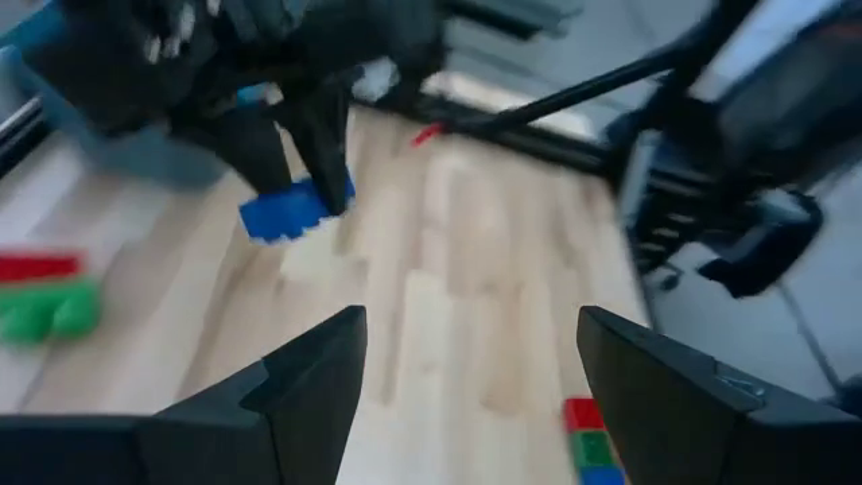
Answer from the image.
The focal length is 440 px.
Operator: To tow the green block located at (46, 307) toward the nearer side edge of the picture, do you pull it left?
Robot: yes
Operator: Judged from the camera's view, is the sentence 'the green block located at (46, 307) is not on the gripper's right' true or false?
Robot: true
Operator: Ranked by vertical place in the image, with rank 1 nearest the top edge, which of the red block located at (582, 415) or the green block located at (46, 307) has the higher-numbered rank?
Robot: the red block
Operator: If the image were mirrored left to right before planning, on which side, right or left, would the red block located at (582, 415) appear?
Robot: left
